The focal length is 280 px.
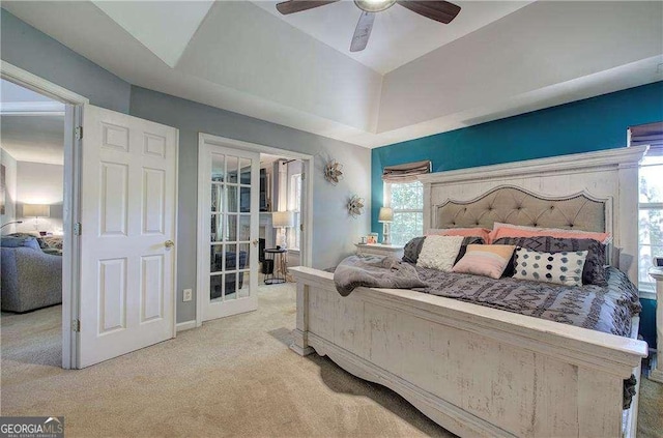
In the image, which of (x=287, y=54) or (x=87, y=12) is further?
(x=287, y=54)

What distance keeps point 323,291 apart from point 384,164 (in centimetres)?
297

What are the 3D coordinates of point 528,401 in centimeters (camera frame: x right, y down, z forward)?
(83, 77, 119)

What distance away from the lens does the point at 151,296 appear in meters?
2.53

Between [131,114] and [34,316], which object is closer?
[131,114]

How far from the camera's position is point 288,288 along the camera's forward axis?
4.62 m

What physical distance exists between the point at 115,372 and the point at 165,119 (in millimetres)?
2221

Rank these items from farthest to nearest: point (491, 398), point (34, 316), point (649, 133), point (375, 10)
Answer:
point (34, 316)
point (649, 133)
point (375, 10)
point (491, 398)

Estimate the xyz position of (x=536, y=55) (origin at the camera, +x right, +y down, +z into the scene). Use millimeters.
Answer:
(1780, -1424, 2463)

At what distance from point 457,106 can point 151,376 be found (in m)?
3.68

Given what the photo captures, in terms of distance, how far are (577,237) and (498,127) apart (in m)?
1.61

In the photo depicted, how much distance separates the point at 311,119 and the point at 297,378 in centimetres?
275

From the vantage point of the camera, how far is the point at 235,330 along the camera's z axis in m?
2.83

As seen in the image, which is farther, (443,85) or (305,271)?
(443,85)

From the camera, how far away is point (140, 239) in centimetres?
246

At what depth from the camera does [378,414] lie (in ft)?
5.26

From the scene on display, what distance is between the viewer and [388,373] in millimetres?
1712

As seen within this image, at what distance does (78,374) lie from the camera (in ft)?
6.62

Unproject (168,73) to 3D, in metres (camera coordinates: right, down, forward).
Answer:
(-1.38, -1.23, 2.39)

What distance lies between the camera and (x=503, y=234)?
2.72 metres

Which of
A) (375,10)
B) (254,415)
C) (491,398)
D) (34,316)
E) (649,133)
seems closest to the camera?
(491,398)

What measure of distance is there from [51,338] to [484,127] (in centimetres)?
505

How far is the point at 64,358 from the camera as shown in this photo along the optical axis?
6.90ft
